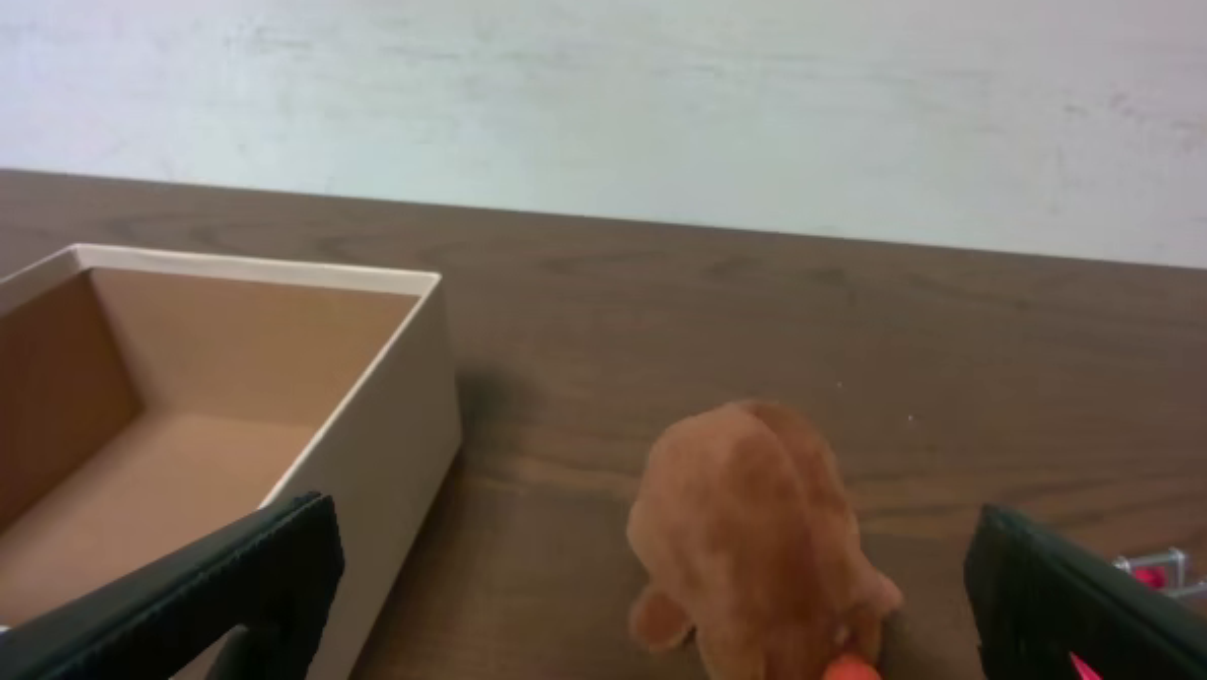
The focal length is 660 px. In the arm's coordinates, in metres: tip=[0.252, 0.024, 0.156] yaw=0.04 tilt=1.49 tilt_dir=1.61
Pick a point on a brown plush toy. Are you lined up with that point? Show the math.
Brown plush toy: pixel (741, 528)
Spot straight below the gripper: below the image
Error right in the image ≈ 0.032 m
Error up in the image ≈ 0.092 m
Image right, in the arm's axes = (cos(yaw), sin(yaw)) = (cos(0.04), sin(0.04)) = (0.999, 0.040)
Image up, in the arm's axes = (-sin(yaw), cos(yaw)) = (-0.040, 0.999)
Move = error right * image right + error up * image up = 0.032 * (0.999, 0.040) + 0.092 * (-0.040, 0.999) = (0.028, 0.093) m
Target = tip + move = (0.252, 0.024) + (0.028, 0.093) = (0.280, 0.117) m
Length of the move = sqrt(0.028^2 + 0.093^2) = 0.097 m
Lined up (within 0.02 m)? 0.097 >= 0.02, so no
